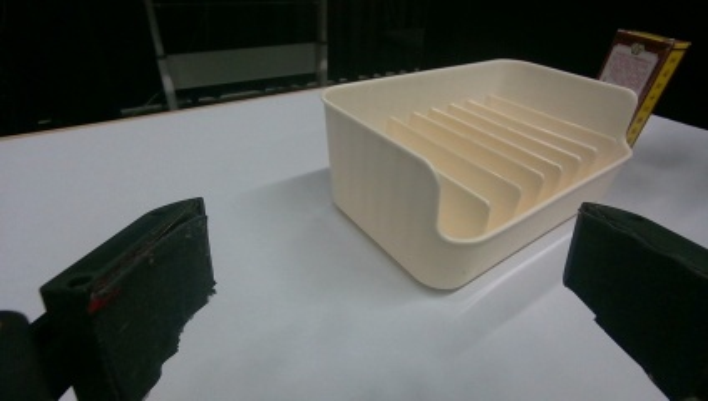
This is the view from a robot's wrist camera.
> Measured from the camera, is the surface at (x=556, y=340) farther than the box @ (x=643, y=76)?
no
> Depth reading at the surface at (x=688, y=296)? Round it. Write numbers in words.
six centimetres
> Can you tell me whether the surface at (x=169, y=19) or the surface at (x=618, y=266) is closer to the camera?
the surface at (x=618, y=266)
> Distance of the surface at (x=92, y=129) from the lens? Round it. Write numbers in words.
forty centimetres
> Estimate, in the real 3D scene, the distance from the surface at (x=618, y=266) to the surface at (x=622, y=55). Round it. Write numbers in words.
thirty-nine centimetres
